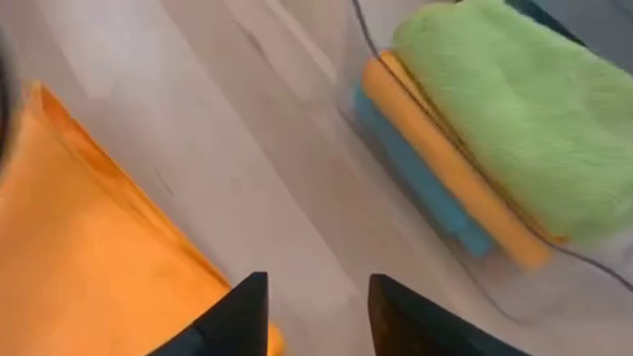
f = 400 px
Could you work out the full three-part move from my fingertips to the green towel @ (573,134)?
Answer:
Shift 14 cm right, 3 cm up and 12 cm forward.
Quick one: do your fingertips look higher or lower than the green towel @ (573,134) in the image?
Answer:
The fingertips are lower in the image.
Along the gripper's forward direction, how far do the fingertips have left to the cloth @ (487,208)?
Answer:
12 cm more.
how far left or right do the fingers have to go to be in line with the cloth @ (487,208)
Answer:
Close to 10 cm right.
